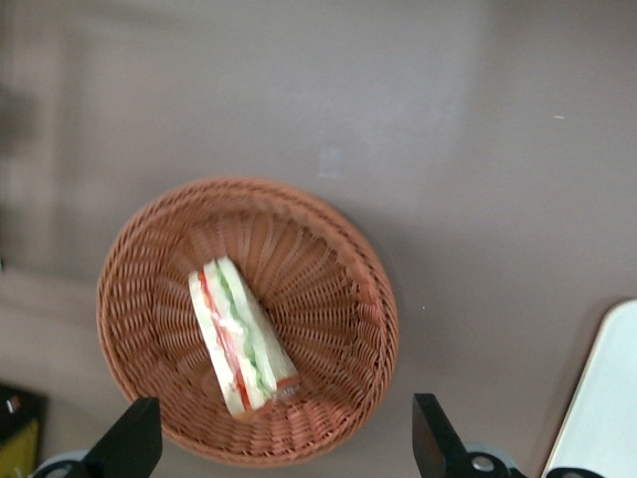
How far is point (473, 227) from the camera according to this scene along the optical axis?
0.420 meters

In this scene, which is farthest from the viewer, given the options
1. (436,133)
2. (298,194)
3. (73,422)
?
(73,422)

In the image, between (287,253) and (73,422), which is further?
(73,422)

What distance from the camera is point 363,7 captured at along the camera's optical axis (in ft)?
1.278

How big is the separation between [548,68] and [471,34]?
2.96 inches

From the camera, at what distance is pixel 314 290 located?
0.432 metres

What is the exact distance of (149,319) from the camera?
0.443 meters

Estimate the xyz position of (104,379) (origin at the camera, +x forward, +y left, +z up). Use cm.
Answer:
(49.6, 25.1, -16.5)

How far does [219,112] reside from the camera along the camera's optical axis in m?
0.420

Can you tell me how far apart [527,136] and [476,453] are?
365 millimetres

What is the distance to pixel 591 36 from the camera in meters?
0.378

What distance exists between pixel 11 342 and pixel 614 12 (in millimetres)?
705

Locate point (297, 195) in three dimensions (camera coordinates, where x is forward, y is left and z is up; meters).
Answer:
(0.380, 0.019, 0.038)

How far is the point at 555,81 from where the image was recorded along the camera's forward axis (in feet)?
1.271

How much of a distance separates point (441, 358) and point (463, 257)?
11.0 cm

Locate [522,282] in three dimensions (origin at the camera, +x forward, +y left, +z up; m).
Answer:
(0.426, -0.203, -0.043)

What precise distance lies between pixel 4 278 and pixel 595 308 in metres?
0.634

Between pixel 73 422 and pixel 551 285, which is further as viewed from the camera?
pixel 73 422

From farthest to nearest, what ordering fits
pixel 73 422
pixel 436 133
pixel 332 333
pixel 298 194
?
pixel 73 422 > pixel 332 333 > pixel 436 133 > pixel 298 194

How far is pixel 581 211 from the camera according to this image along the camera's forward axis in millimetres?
408

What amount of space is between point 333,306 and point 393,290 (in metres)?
0.064

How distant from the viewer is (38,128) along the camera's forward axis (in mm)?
440

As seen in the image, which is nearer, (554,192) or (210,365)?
(554,192)
